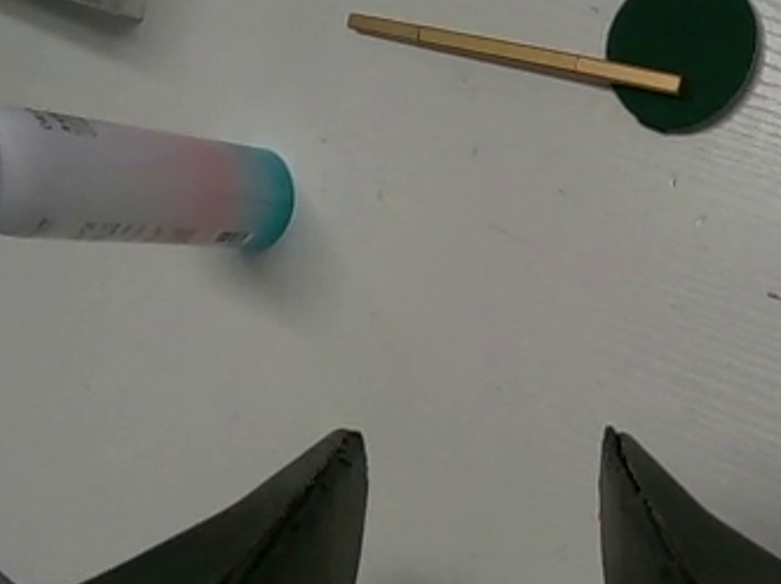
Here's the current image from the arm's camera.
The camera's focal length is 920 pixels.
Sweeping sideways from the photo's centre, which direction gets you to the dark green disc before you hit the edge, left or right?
Right.
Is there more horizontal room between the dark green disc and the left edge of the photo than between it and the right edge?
Yes.
